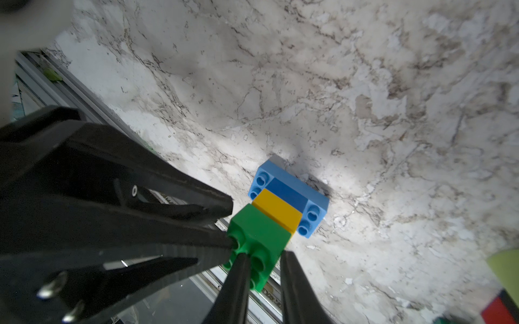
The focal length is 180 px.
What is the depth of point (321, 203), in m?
0.143
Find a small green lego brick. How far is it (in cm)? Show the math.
Location: (260, 238)
Edge pixels: (227, 233), (276, 261)
Apparent size = sqrt((276 - 227)^2 + (261 - 233)^2) = 56 px
Actual size: about 2.8 cm
Distance from the camera = focal length * actual size / apparent size = 180 * 2.8 / 56 = 9.0 cm
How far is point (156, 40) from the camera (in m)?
0.188
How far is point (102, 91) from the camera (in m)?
0.255
